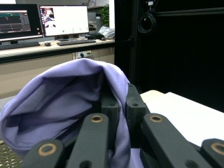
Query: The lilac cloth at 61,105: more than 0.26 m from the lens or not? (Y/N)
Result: N
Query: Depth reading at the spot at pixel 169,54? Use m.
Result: Close to 1.35 m.
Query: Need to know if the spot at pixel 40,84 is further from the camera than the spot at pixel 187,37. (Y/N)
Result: N
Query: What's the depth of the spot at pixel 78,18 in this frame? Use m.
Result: 1.97 m.
